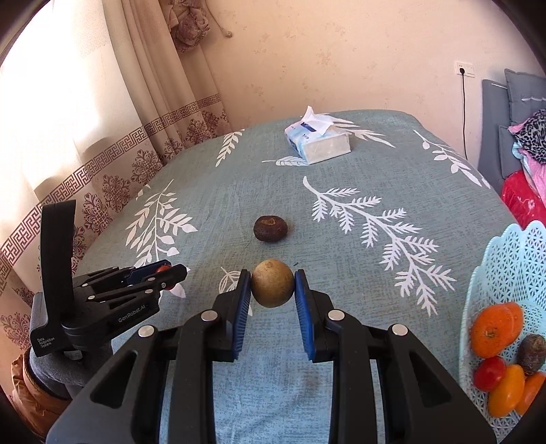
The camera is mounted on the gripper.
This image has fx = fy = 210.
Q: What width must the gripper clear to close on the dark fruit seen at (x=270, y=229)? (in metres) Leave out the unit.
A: 0.041
